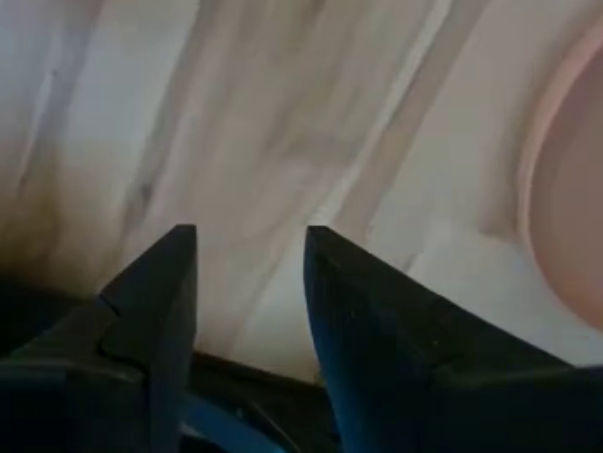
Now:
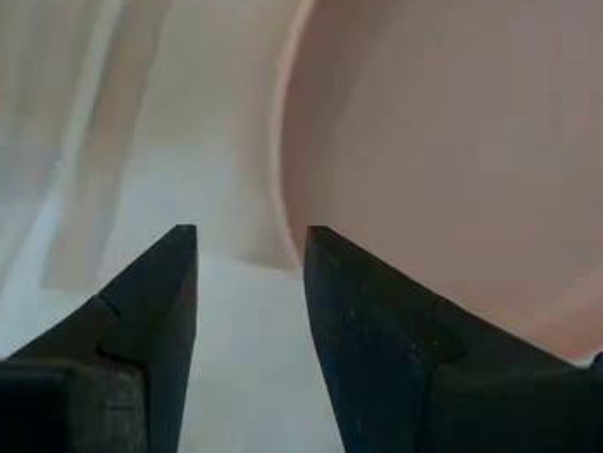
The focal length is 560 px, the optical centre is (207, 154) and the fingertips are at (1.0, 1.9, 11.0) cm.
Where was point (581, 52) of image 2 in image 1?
out of view
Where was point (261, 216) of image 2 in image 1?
[503, 200]
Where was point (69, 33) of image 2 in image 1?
[391, 58]
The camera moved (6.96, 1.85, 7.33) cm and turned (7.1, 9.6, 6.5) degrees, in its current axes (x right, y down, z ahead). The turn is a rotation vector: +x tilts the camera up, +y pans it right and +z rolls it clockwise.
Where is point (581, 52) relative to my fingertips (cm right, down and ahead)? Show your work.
In image 1: out of view, so can't triangulate
Depth by eye: about 19.5 cm
Right of the camera: about 13.2 cm
Down from the camera: about -3.6 cm
Offset = (right, down, depth) - fingertips = (13.2, -3.6, 19.5) - (1.0, 1.9, 11.0) = (12.2, -5.5, 8.5) cm
If I closed now, would that point be between the fingertips? no
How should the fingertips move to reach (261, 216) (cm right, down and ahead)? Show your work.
In image 1: (503, 200)
Lens distortion: small
Corrected for the turn = (503, 200) rotated by (-7.1, -9.6, -6.5) degrees = (402, 238)
Disparity in x = 402 - 261 = 141 px
Pixels from centre = 402 - 207 = 195 px
Depth = (focal length * move right - pixels from centre * move ahead) / disparity = (560 * 6.96 - 195 * 7.33) / 141 = (3897.6 - 1429.35) / 141 = 2468.25 / 141 = 17.5 cm
Right of the camera = (x - centre x) * depth / focal length = (261 - 207) * 17.5 / 560 = 1.7 cm
Down from the camera = (y - centre y) * depth / focal length = (216 - 154) * 17.5 / 560 = 1.9 cm
Offset = (right, down, depth) - fingertips = (1.7, 1.9, 17.5) - (1.0, 1.9, 11.0) = (0.7, 0.0, 6.5) cm
If I closed now, would that point be between the fingertips? no
